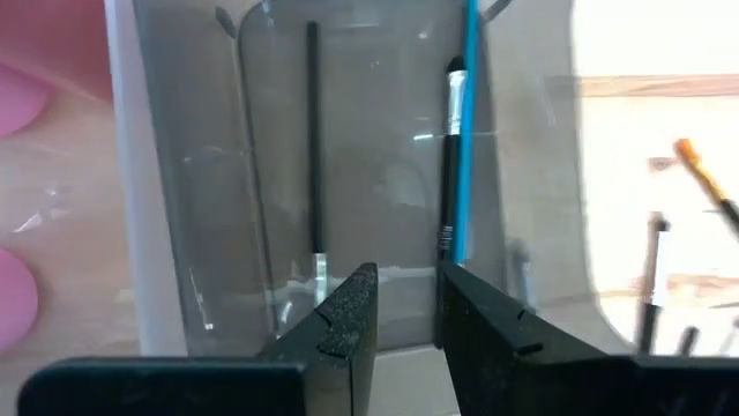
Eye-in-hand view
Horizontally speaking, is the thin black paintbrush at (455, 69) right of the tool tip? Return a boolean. true
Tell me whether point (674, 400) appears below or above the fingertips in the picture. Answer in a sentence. In the picture, point (674, 400) is below the fingertips.
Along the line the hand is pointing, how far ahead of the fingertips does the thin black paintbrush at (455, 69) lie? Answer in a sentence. The gripper's remaining advance to be level with the thin black paintbrush at (455, 69) is 9.7 centimetres.
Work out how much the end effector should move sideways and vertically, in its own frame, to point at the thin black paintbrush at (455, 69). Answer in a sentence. In the end effector's frame, pointing the fingers straight at the thin black paintbrush at (455, 69) calls for a shift of 2.9 centimetres to the right and 5.8 centimetres up.
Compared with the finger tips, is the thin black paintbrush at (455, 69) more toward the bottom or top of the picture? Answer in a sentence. The thin black paintbrush at (455, 69) is closer to the top edge than the finger tips.
